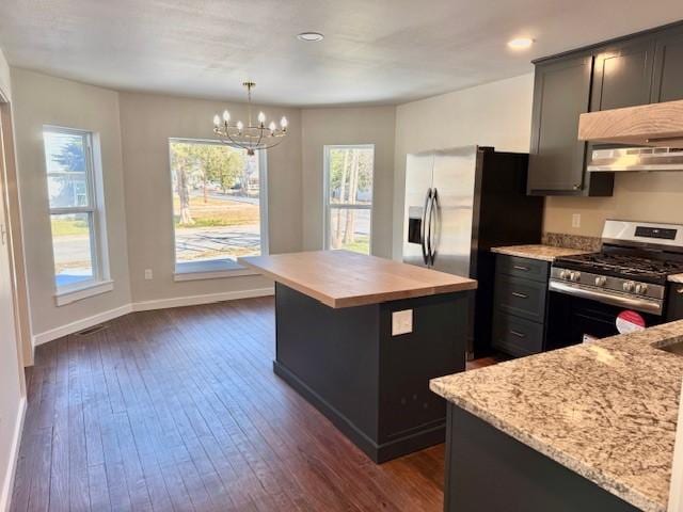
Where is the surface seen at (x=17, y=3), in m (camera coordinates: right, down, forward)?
(-1.77, -1.38, 2.53)

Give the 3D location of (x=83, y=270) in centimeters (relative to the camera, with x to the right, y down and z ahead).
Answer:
(-271, 15, 487)

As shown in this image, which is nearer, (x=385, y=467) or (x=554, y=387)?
(x=554, y=387)

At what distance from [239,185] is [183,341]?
7.65 ft

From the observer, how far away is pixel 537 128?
3832mm

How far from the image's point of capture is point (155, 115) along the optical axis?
5.24 meters

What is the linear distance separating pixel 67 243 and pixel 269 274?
2960mm

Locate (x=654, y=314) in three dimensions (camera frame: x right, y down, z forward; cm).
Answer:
(191, 35, 283)

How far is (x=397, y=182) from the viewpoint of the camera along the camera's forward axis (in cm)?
584

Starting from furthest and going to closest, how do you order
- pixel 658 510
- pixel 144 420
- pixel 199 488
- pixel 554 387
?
1. pixel 144 420
2. pixel 199 488
3. pixel 554 387
4. pixel 658 510

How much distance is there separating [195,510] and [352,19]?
2.74 metres

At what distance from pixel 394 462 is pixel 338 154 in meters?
4.34

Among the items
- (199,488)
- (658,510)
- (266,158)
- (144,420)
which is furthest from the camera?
(266,158)

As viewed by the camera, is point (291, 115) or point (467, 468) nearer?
point (467, 468)

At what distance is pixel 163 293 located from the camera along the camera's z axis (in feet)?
18.3

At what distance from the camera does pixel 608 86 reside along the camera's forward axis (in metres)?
3.28

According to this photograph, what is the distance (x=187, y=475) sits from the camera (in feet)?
7.74

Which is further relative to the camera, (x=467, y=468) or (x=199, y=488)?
(x=199, y=488)

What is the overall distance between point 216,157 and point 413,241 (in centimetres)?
285

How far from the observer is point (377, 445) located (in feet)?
8.14

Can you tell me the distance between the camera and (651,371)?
1.27 m

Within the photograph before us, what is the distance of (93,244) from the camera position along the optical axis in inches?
195

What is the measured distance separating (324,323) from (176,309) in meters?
3.16
